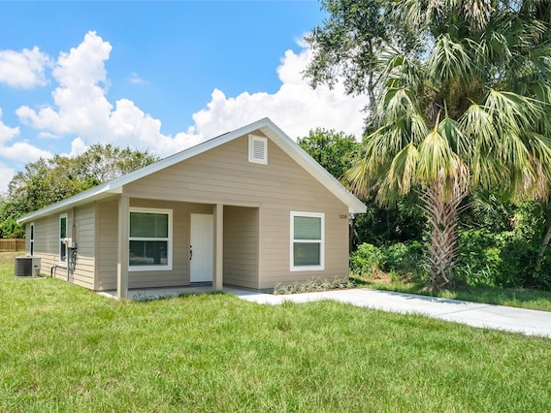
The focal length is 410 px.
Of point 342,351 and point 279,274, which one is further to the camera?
point 279,274

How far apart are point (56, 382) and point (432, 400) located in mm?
3324

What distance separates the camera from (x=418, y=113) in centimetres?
932

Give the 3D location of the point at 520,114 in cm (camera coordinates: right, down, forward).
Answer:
(479, -179, 814)

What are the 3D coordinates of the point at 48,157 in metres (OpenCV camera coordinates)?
(-16.41, -3.53, 29.59)

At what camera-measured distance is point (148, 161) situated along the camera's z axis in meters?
31.8

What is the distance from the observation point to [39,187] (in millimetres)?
25639

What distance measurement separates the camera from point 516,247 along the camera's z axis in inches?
429

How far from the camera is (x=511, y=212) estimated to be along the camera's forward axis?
12.3 m

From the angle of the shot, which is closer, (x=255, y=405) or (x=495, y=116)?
(x=255, y=405)

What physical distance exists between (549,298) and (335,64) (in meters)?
12.1

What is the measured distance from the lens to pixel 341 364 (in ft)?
14.2

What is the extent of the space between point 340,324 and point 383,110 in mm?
5407

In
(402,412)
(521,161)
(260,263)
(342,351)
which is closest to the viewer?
(402,412)

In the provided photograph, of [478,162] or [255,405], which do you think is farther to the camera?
[478,162]

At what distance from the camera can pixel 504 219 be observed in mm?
12489

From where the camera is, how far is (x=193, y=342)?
16.4ft

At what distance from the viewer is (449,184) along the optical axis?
27.6ft

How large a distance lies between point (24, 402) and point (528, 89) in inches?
408

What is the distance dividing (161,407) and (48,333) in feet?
10.2

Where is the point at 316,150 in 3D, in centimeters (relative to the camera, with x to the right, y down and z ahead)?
(180, -244, 1810)

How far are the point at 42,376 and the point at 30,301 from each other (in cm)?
508

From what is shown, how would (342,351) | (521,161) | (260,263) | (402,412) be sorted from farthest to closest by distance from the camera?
1. (260,263)
2. (521,161)
3. (342,351)
4. (402,412)
